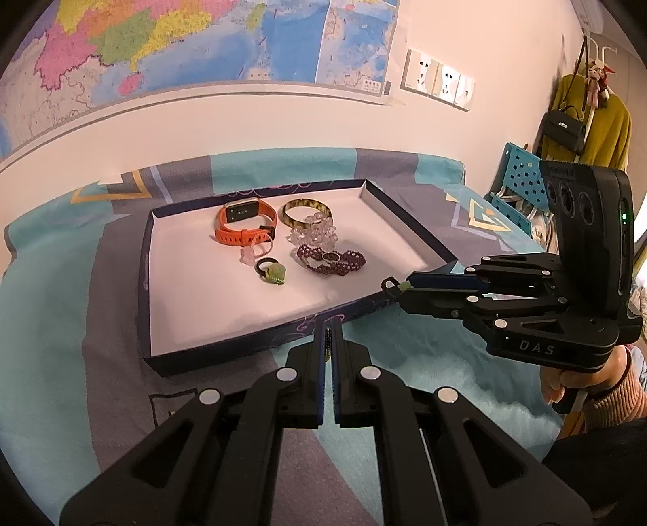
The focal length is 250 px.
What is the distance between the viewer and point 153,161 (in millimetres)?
277

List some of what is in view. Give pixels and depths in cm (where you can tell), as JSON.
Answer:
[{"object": "clear bead bracelet", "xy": [318, 233]}, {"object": "dark blue tray", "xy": [146, 259], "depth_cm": 18.6}, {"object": "pink ring", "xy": [253, 251]}, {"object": "black bag", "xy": [564, 128]}, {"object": "amber bangle", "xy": [305, 211]}, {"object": "map", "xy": [182, 45]}]

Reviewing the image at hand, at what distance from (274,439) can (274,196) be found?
284mm

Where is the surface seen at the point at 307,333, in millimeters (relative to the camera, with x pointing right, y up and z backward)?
(-14, -54, -182)

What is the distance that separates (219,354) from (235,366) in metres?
0.019

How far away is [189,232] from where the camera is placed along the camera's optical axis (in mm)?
249

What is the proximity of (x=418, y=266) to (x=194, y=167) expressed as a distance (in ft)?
1.075

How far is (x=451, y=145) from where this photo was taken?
53.8cm

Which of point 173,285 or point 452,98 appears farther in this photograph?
point 452,98

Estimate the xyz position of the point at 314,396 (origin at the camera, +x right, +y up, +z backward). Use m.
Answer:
(-0.003, -0.043, -0.072)

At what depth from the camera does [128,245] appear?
0.218 meters

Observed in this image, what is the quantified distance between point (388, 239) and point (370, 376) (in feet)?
0.793

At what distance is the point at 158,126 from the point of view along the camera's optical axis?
24.9 cm

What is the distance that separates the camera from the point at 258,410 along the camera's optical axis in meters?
0.061

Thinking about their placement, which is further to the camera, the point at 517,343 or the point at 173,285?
the point at 173,285

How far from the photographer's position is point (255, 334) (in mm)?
150

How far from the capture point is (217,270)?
8.61 inches

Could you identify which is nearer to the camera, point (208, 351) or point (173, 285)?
point (208, 351)
